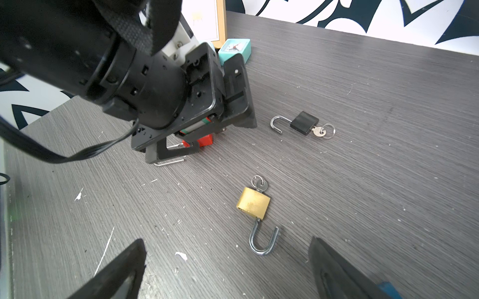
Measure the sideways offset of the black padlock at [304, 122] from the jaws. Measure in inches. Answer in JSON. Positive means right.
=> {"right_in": 4.7}
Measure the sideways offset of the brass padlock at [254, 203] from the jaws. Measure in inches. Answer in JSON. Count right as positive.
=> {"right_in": 1.3}
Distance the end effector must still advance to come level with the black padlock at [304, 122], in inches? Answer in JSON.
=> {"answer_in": 7.2}
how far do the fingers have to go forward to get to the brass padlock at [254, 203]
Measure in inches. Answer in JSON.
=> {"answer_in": 3.7}
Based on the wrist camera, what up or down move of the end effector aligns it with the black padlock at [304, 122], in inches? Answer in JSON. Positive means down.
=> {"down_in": -0.3}
